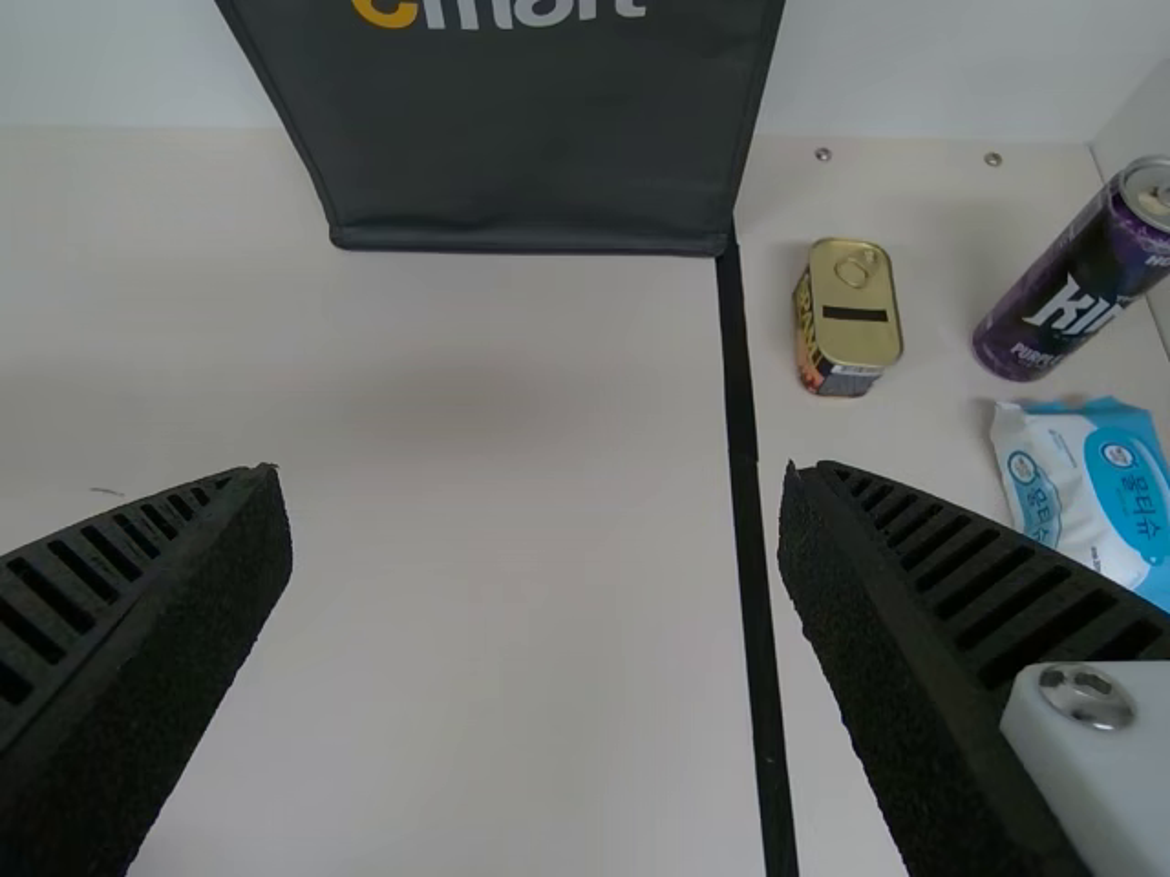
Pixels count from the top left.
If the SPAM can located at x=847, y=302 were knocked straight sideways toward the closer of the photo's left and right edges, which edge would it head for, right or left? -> right
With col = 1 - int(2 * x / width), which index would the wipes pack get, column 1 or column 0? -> column 0
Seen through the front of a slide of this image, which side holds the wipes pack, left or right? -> right
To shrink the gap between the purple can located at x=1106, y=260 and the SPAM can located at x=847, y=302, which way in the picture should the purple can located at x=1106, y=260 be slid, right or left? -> left
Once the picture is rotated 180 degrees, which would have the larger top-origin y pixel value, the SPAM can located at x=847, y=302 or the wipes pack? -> the SPAM can
